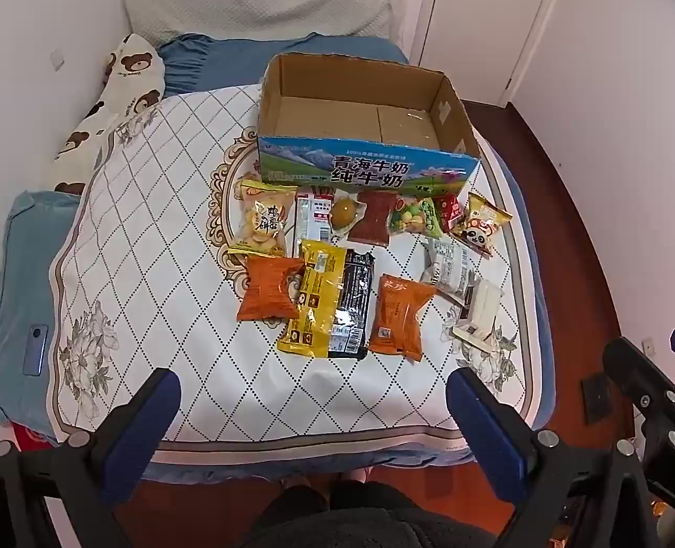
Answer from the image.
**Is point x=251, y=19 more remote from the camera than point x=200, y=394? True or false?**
true

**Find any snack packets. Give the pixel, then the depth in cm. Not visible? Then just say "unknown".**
x=326, y=302, 42 cm

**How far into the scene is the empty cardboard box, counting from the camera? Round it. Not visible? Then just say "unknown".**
Around 44 cm.

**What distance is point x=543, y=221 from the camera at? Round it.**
Maybe 160 cm.

